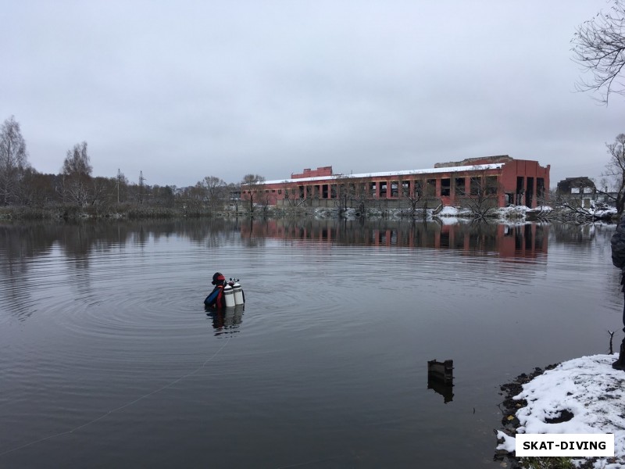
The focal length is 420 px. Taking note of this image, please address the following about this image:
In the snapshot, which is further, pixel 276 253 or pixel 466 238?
pixel 466 238

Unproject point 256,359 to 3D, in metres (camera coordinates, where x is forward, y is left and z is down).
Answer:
(8.06, 1.07, 2.40)

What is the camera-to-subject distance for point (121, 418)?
6008 mm

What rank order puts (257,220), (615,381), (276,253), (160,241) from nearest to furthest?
(615,381), (276,253), (160,241), (257,220)

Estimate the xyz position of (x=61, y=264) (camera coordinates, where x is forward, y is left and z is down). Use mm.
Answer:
(19500, 11637, 1394)

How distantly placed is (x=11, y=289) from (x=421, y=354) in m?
13.7

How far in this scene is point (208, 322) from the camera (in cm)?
1056

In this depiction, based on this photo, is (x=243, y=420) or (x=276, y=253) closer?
(x=243, y=420)

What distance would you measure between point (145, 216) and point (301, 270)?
221 ft

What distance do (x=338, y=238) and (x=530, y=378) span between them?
30.0 metres

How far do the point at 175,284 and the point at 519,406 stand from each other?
39.5 ft

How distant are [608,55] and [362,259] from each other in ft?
47.8

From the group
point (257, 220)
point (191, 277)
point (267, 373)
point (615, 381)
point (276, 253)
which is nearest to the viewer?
point (615, 381)

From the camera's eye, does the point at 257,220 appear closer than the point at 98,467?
No

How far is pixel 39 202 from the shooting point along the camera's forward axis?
74.8 metres

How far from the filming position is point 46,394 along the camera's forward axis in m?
6.72

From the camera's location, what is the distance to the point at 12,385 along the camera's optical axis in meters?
7.01

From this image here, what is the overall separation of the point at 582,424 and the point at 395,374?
2.99 metres

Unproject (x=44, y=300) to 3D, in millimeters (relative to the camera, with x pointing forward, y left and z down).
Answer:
(12711, 8081, 1994)

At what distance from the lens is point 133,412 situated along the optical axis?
6184mm

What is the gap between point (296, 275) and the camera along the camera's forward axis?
670 inches

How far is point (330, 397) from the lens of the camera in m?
6.59

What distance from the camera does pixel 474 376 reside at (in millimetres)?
7406
